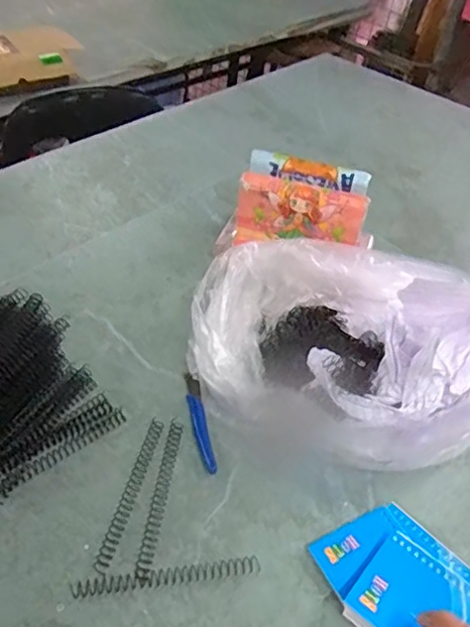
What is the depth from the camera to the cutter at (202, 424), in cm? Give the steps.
Edge pixels: (188, 373), (210, 475)
Actual size across the line of sight ≈ 10.1 cm
Size in the image = √((210 - 188)² + (475 - 373)²) = 104 px
Focal length ≈ 570 px
Distance = focal length × actual size / size in the image = 570 × 10.1 / 104 = 55.4 cm
